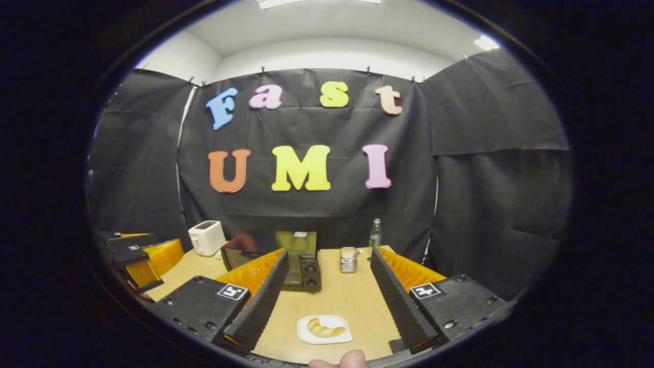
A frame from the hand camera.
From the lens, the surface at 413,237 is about 1.016 metres away.
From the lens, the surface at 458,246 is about 0.731 metres away.
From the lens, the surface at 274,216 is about 0.945 metres away.
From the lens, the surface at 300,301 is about 0.440 metres away.
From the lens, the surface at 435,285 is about 0.065 metres away.
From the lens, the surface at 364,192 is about 0.984 metres away.
